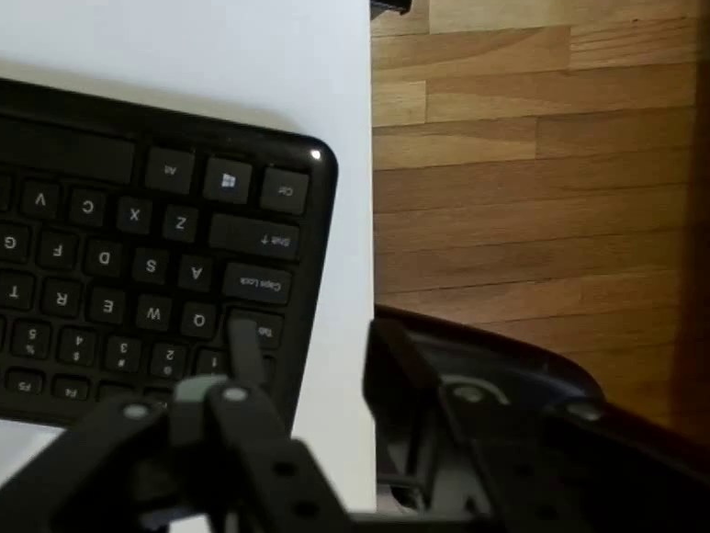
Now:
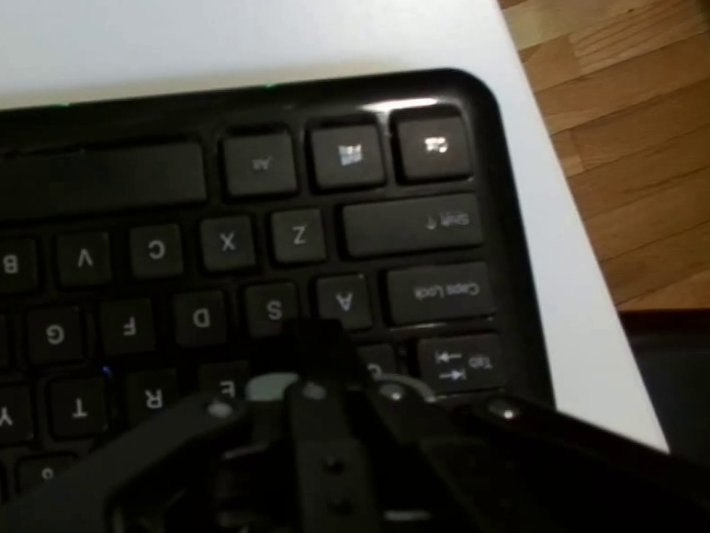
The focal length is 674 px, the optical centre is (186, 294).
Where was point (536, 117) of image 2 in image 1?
[367, 182]
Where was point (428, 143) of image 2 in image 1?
[281, 188]
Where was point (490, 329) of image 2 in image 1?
[279, 313]
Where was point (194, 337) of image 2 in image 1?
[96, 268]
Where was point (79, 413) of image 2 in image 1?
[13, 295]
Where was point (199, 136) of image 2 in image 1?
[136, 139]
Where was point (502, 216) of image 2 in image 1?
[312, 246]
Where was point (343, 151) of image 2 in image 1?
[225, 177]
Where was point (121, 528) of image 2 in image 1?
on the gripper
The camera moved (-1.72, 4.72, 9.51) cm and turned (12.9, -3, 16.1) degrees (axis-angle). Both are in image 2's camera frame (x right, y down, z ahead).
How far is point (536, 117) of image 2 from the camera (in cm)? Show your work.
Same point in image 1: (367, 182)
Lens distortion: small
Without the rotation = (367, 182) rotated by (-12.9, 3, -16.1) degrees = (384, 282)
Parallax in y = 282 - 117 = 165 px
Pixels from centre = 282 - 294 = -12 px
Depth = (focal length · move down - pixels from centre · move ahead) / parallax = (674 · 4.72 - (-12) · 9.51) / 165 = (3181.28 - (-114.12)) / 165 = 3295.4 / 165 = 20.0 cm
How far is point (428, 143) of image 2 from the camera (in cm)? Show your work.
Same point in image 1: (281, 188)
Lens distortion: small
Without the rotation = (281, 188) rotated by (-12.9, 3, -16.1) degrees = (303, 312)
Parallax in y = 312 - 143 = 169 px
Pixels from centre = 312 - 294 = 18 px
Depth = (focal length · move down - pixels from centre · move ahead) / parallax = (674 · 4.72 - 18 · 9.51) / 169 = (3181.28 - 171.18) / 169 = 3010.1 / 169 = 17.8 cm
